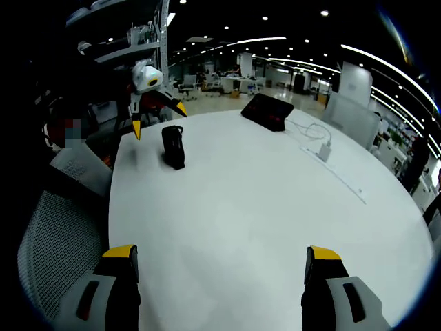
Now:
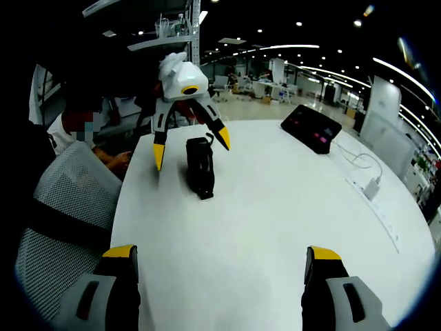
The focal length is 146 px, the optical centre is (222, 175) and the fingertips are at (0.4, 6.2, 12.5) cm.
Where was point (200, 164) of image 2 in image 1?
[172, 142]
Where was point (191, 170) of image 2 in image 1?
[166, 152]
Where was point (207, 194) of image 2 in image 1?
[179, 165]
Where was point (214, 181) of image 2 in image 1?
[184, 155]
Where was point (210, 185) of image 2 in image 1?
[182, 159]
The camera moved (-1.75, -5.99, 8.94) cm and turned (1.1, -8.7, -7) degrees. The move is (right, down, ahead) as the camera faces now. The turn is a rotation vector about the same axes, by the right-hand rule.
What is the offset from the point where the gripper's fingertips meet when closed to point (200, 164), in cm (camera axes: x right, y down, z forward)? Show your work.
Same point in image 1: (172, 142)
Lens distortion: too large to triangulate
Depth ≈ 25.0 cm
Right of the camera = (x − centre x) × depth / focal length = (200 − 222) × 25.0 / 146 = -3.8 cm
Down from the camera = (y − centre y) × depth / focal length = (164 − 175) × 25.0 / 146 = -1.9 cm
Offset = (right, down, depth) − fingertips = (-3.8, -1.9, 25.0) − (0.4, 6.2, 12.5) = (-4.2, -8.1, 12.5) cm
Would closing now pinch that exact spot? no
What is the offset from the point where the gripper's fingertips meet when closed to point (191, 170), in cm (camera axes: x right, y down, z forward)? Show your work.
Same point in image 1: (166, 152)
Lens distortion: too large to triangulate
Depth ≈ 26.1 cm
Right of the camera ≈ -5.7 cm
Down from the camera ≈ -1.0 cm
Offset = (right, down, depth) − fingertips = (-5.7, -1.0, 26.1) − (0.4, 6.2, 12.5) = (-6.1, -7.2, 13.6) cm
Would closing now pinch that exact spot? no
